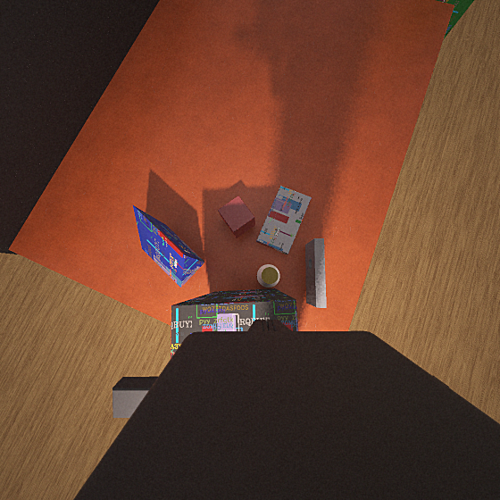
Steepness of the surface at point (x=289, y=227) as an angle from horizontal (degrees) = 0
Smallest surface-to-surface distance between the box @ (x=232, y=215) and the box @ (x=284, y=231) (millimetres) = 20
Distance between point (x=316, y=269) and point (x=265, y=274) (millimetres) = 120
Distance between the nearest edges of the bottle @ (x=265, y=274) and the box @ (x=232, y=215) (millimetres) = 98
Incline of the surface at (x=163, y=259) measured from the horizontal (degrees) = 57
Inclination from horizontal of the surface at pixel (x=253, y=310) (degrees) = 0
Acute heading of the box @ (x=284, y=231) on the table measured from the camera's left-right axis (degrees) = 66
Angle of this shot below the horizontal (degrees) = 81
